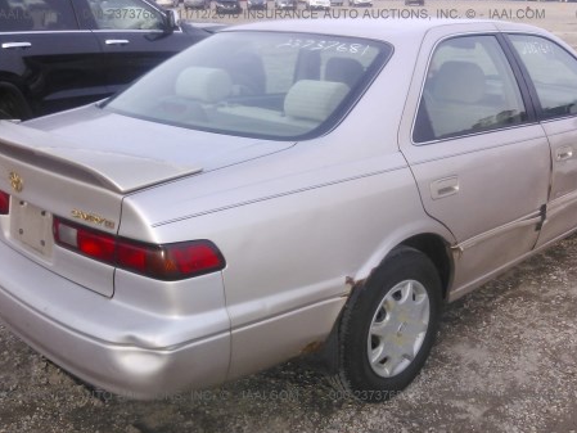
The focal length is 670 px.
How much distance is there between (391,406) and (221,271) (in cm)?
119

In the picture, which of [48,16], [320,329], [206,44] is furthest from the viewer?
[48,16]

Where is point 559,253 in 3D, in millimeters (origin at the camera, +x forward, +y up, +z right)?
(4619, -263, 1916)

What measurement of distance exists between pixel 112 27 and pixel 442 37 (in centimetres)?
422

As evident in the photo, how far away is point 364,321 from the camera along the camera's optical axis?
259 cm

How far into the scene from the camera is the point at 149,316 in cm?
210

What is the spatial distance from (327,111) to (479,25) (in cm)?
126

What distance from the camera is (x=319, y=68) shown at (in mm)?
2982

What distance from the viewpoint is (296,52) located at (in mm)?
3204

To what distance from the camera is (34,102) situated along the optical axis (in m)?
5.88

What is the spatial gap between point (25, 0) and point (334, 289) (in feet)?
15.6

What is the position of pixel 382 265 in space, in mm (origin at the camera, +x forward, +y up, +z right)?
(2642, -195, 375)

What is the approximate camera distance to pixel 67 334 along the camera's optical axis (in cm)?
223

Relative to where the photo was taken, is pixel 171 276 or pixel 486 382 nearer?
pixel 171 276

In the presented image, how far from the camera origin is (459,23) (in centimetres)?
332

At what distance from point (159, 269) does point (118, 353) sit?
31 cm

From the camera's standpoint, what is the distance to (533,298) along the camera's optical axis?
3.92 meters

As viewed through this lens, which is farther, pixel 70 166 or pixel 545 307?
pixel 545 307

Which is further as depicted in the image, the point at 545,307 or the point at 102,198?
the point at 545,307

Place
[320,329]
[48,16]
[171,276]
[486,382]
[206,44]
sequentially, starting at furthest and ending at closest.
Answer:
[48,16], [206,44], [486,382], [320,329], [171,276]

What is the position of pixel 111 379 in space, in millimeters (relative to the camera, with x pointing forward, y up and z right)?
(2171, -529, -573)

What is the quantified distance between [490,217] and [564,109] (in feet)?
3.52

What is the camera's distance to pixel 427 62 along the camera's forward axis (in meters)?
2.97
